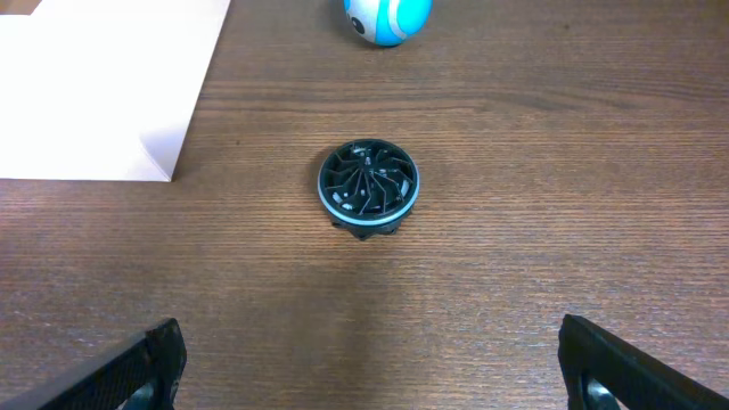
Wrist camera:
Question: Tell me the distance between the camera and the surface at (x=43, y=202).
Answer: approx. 21.5 centimetres

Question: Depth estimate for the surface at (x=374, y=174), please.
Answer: approx. 19.0 centimetres

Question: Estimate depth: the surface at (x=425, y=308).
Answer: approx. 18.1 centimetres

